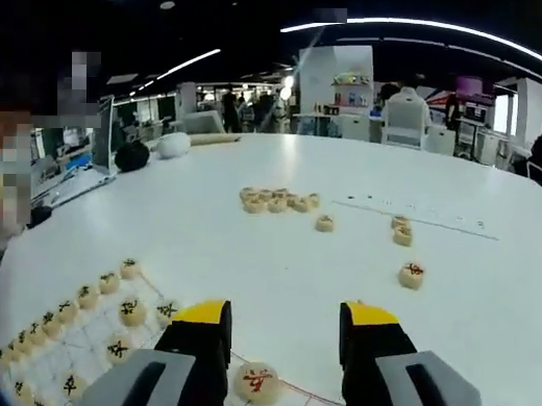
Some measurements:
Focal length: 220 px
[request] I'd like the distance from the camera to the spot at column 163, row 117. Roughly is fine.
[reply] 4.9 metres
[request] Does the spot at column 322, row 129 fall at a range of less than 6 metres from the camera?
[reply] Yes
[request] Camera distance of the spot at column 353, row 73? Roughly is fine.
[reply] 3.3 metres
